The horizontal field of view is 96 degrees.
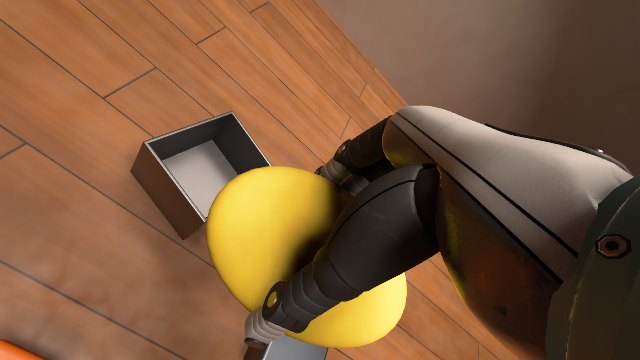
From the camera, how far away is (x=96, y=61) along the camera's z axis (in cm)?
39.0

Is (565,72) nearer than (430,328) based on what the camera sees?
No

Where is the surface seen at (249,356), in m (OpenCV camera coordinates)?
(-0.086, 0.214, 0.350)

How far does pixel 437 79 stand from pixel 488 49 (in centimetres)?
41.9

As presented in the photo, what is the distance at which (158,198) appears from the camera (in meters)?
0.352

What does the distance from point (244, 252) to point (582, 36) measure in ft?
9.349

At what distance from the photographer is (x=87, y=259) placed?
304 millimetres

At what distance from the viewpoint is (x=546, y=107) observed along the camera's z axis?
7.854ft

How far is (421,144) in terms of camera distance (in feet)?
0.315

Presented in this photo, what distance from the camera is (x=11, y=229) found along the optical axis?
277 millimetres

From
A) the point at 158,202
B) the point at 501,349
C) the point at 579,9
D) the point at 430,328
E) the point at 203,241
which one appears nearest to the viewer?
the point at 158,202

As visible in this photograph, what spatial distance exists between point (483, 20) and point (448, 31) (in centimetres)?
23.9

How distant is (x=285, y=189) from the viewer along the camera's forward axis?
148 millimetres

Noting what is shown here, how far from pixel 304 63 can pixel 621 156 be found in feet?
10.343

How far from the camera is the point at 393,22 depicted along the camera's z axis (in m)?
2.332

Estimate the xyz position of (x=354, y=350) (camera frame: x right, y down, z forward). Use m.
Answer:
(0.056, 0.279, 0.472)

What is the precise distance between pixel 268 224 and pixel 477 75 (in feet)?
9.093

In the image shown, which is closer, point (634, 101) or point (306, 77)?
point (306, 77)

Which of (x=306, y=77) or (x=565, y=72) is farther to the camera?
(x=565, y=72)

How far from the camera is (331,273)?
0.334 ft

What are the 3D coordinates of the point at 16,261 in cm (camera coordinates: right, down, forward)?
(-28.6, 7.7, 27.1)

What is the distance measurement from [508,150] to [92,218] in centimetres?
39.3

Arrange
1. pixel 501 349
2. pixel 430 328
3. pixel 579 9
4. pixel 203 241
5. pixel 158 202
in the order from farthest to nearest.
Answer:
pixel 579 9 > pixel 501 349 > pixel 430 328 > pixel 203 241 > pixel 158 202
